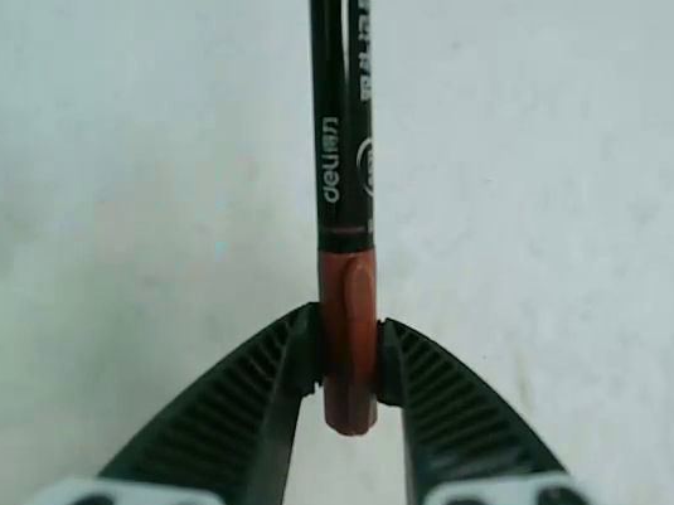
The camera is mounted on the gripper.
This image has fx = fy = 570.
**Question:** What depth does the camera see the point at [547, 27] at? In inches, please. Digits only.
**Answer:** 9.4

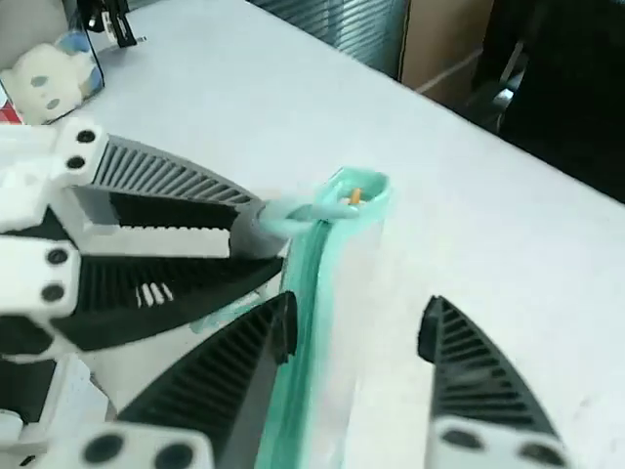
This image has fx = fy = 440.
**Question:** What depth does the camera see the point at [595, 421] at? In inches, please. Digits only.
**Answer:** 13.7

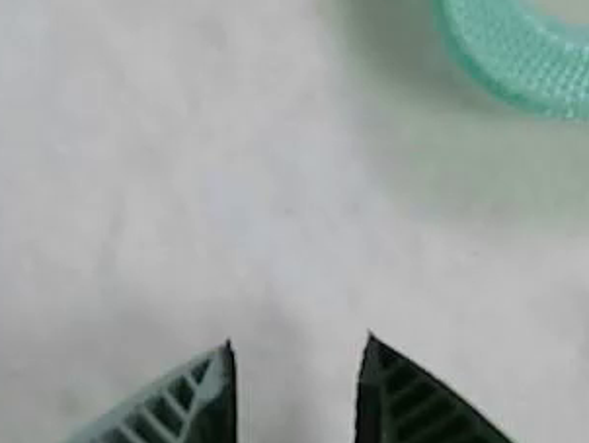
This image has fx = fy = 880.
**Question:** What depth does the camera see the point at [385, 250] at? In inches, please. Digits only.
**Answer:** 7.0

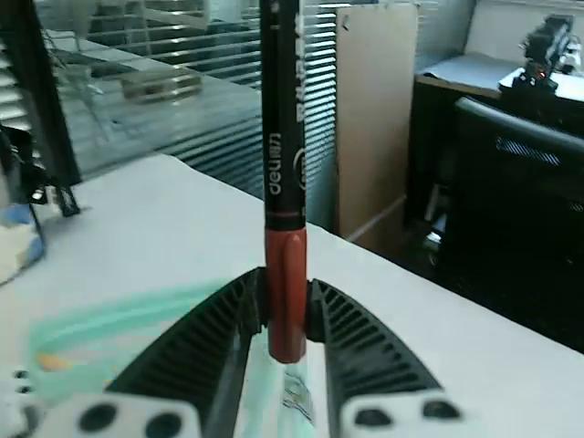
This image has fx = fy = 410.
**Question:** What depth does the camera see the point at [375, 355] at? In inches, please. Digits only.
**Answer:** 3.8

